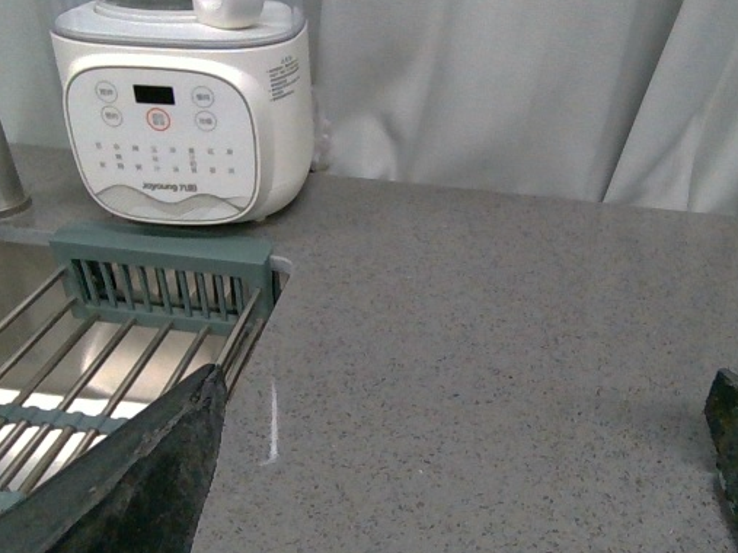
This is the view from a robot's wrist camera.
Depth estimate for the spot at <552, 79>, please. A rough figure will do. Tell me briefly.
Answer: Maybe 57 cm.
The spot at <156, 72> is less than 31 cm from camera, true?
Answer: no
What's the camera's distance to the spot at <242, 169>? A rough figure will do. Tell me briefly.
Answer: It's roughly 49 cm from the lens.
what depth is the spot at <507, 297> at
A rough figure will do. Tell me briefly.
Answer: 48 cm, roughly.
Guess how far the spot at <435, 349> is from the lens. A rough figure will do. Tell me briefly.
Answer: About 42 cm.
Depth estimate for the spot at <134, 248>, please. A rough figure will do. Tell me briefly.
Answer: 53 cm, roughly.
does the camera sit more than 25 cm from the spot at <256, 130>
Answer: yes
